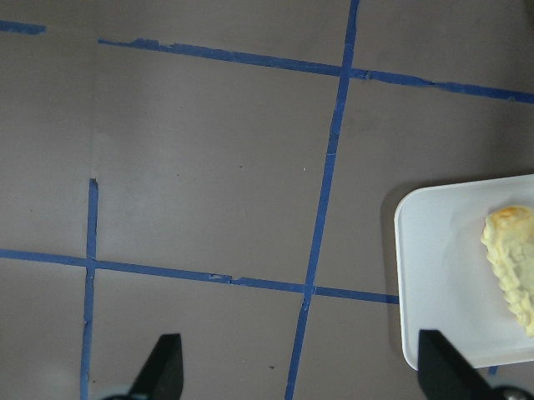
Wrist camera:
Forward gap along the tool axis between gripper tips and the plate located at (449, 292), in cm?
About 27.1 cm.

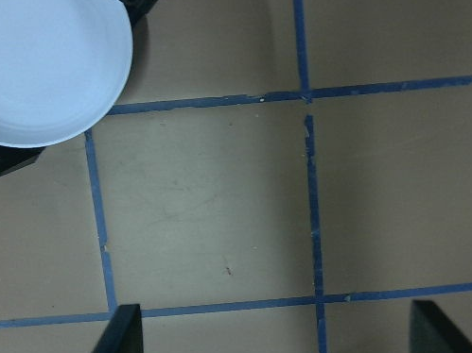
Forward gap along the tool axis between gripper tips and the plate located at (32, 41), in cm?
About 30.2 cm.

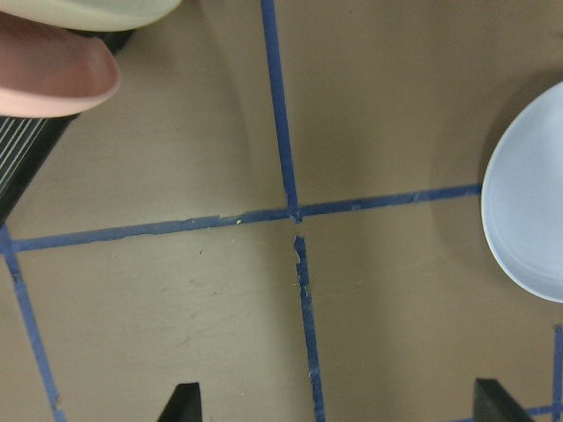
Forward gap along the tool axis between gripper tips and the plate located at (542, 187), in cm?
About 23.8 cm.

